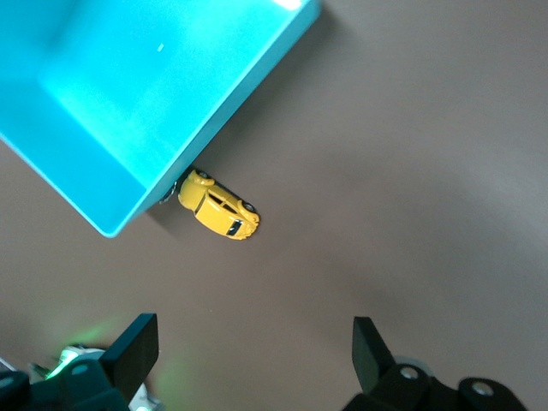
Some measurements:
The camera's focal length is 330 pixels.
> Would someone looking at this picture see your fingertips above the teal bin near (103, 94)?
No.
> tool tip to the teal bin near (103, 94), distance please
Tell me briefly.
383 mm in a straight line.
